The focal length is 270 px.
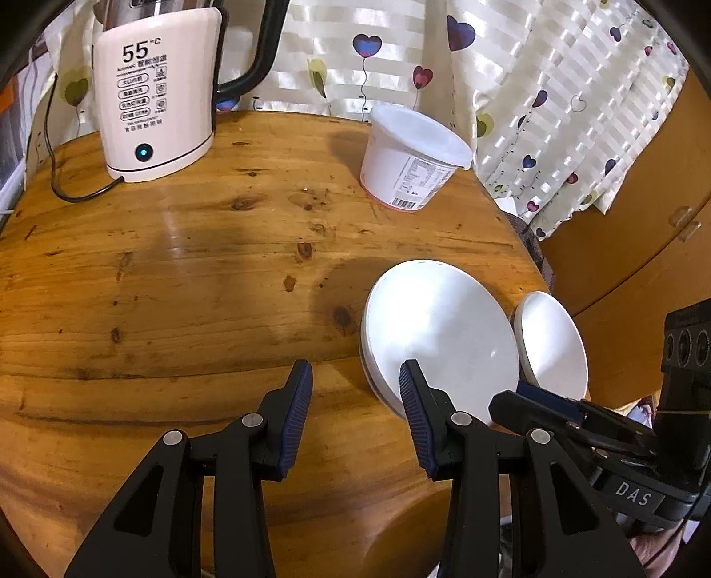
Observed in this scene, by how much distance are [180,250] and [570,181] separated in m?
0.94

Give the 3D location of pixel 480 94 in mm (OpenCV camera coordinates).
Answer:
(201, -324, 309)

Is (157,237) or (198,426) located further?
(157,237)

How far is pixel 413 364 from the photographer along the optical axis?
0.362ft

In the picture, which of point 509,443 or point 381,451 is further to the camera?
point 381,451

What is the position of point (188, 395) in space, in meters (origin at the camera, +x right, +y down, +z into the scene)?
(-0.103, 0.061, 0.140)

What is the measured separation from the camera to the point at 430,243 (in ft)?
0.92

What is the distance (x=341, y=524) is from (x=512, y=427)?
0.390 ft

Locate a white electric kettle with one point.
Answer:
(156, 98)

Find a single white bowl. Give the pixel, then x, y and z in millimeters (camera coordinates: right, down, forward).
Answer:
(553,347), at (200, 50, 216)

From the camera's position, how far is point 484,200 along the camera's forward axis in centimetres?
38.7

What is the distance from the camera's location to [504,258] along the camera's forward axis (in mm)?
318

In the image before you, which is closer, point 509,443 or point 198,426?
point 509,443

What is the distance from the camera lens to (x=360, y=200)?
27.9 cm

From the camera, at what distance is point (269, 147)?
0.28 metres

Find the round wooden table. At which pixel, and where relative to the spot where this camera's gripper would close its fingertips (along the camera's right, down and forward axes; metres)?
[200,276], offset (-0.114, -0.051, 0.051)

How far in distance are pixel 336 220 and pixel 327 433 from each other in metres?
0.18

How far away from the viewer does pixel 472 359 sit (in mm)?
171

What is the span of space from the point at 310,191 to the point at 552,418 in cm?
27.4

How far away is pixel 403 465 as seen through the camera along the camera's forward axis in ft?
0.53

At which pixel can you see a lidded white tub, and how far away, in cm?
[413, 156], 22.3 cm
